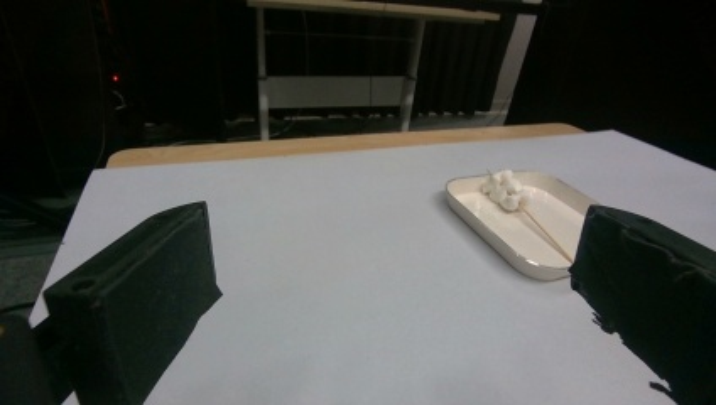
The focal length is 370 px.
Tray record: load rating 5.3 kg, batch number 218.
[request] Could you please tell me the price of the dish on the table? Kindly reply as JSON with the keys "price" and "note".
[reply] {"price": null, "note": "The price cannot be told from the photo."}
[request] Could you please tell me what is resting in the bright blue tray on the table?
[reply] The tray is actually white or cream rather than bright blue, and it holds a thin stick with white lumps at one end.
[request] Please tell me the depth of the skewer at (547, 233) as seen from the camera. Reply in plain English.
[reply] The skewer at (547, 233) appears at a camera distance of 0.350 metres.
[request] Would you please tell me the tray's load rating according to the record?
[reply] It is 5.3 kg.
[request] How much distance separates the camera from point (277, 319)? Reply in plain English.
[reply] Point (277, 319) is at a depth of 0.240 metres.
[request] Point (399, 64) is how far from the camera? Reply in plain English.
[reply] Point (399, 64) has a depth from the camera of 2.110 metres.
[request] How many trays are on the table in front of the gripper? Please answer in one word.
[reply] One
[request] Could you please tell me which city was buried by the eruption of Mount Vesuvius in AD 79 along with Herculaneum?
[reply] The Roman city of Pompeii was buried by that eruption.
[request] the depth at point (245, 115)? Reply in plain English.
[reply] The distance from the camera to point (245, 115) is 1.999 metres.
